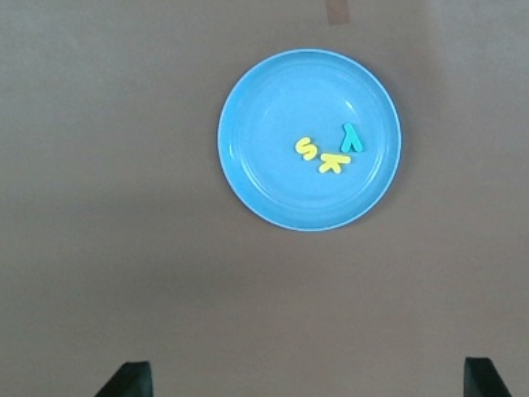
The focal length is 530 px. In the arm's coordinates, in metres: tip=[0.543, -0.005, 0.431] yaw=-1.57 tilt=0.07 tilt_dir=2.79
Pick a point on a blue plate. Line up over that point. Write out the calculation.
Blue plate: at (257, 171)
Going straight down, the gripper lands at: (343, 168)
Offset right in the image ~ -0.097 m
Offset up in the image ~ -0.002 m
Image right, in the arm's axes = (cos(yaw), sin(yaw)) = (cos(-1.57), sin(-1.57)) = (0.001, -1.000)
Image up, in the arm's axes = (-sin(yaw), cos(yaw)) = (1.000, 0.001)
Move = offset right * image right + offset up * image up = -0.097 * (0.001, -1.000) + (-0.002) * (1.000, 0.001) = (-0.002, 0.097) m
Target = tip + move = (0.543, -0.005) + (-0.002, 0.097) = (0.541, 0.092) m
Distance to move = sqrt((-0.002)**2 + 0.097**2) = 0.097 m
Already lined up (within 0.02 m)? 0.097 >= 0.02, so no
